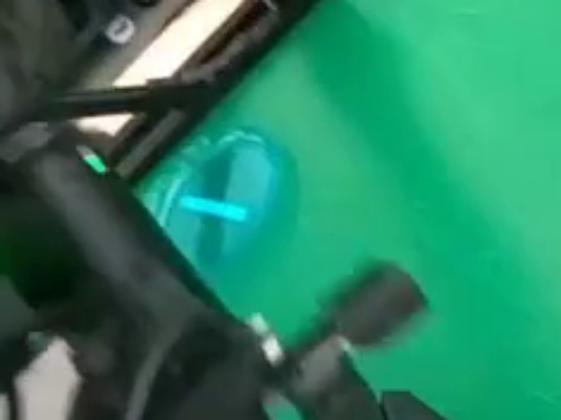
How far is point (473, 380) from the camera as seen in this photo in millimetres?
454

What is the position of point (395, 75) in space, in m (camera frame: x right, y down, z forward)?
(0.091, -0.106, 0.629)

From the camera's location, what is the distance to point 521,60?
21.81 inches

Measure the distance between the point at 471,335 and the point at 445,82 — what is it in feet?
0.688

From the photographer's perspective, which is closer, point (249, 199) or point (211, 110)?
point (249, 199)

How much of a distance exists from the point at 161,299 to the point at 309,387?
0.206ft

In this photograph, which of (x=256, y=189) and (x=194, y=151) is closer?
(x=256, y=189)

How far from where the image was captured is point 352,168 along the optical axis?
0.608m

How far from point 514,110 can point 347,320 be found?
311mm

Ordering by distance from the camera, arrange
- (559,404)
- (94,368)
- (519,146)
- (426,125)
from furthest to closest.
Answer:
(426,125)
(519,146)
(559,404)
(94,368)

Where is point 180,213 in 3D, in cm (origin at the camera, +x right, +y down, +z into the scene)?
(-9.1, 0.4, 71.6)

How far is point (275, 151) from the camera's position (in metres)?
0.674

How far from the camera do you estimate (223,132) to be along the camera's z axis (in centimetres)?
73.1

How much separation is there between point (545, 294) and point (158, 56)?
54.4cm

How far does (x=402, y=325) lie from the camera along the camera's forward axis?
0.280 metres

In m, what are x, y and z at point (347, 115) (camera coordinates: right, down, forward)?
(0.055, -0.075, 0.640)

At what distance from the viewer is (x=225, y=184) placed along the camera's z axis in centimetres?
69.2

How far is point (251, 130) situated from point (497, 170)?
0.259 m

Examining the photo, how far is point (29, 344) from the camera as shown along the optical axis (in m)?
0.250

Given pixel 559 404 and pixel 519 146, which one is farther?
pixel 519 146

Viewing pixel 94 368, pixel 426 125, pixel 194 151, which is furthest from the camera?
pixel 194 151

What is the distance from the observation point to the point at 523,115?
0.529 meters

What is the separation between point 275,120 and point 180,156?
4.55 inches
